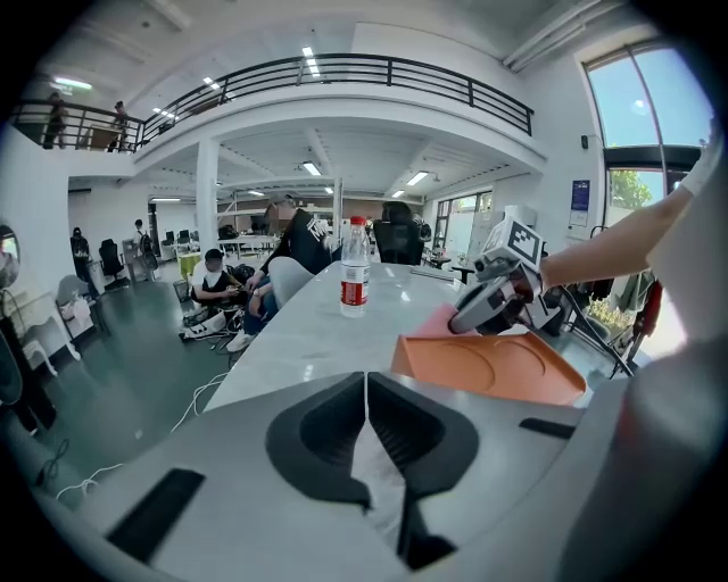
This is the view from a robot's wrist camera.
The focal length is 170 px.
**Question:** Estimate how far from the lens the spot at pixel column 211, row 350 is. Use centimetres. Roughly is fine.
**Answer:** 109 centimetres.

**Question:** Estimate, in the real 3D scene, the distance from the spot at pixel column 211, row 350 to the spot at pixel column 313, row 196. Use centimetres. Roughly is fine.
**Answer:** 480 centimetres.

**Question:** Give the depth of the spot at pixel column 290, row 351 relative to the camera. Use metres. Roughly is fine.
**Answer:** 0.27 metres.

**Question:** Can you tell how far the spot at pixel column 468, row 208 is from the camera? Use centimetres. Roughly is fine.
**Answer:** 374 centimetres.

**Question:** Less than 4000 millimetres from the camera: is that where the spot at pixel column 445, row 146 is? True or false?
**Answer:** True.

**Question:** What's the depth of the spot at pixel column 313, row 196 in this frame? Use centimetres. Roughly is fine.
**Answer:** 458 centimetres.

